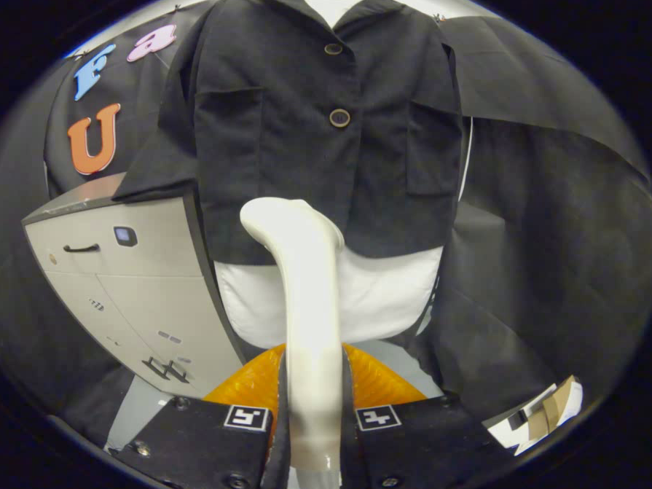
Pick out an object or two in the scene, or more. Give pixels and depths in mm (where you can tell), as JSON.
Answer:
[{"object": "grey cabinet", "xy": [137, 292], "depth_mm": 316}, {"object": "white garment steamer", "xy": [304, 299]}, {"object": "white mannequin torso", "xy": [377, 296], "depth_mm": 319}, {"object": "dark short-sleeved jacket", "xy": [312, 124], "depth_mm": 217}]

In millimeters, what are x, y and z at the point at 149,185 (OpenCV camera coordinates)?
(-206, -82, 209)

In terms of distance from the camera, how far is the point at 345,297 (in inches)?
12.17

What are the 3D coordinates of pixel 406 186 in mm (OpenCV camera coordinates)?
(98, -81, 265)

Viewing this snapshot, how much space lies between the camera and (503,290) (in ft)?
2.19

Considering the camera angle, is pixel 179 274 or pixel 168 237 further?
pixel 179 274

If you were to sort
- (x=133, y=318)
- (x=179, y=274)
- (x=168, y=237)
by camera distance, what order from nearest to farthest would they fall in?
(x=168, y=237) → (x=179, y=274) → (x=133, y=318)

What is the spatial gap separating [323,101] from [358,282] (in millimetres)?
258

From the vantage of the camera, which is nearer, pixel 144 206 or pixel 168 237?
pixel 144 206

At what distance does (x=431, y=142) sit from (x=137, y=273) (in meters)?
0.49

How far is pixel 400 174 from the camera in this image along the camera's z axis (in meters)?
0.26

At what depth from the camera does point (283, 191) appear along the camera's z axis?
23.7 cm

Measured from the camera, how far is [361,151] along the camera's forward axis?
240 mm

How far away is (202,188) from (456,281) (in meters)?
0.97

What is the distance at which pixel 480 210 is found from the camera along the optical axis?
29.42 inches

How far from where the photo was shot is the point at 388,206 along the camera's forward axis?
271 mm

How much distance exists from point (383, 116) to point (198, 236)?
28.4cm

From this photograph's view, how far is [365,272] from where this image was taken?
0.992 feet
